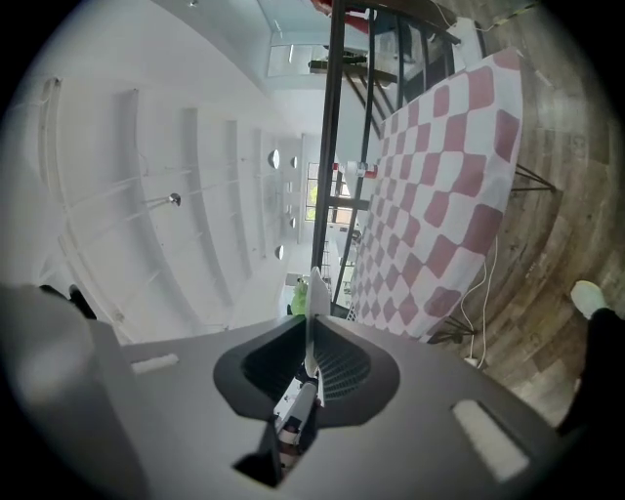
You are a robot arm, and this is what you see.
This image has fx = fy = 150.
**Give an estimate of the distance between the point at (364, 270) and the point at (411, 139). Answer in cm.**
Around 64.4 cm.

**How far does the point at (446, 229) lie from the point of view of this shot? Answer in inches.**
Around 10.2 in.

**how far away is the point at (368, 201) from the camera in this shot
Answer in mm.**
Around 874 mm.

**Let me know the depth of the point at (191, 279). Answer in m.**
Around 2.844 m.

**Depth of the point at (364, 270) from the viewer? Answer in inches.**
Around 31.1 in.

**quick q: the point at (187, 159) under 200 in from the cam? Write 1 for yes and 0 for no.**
1

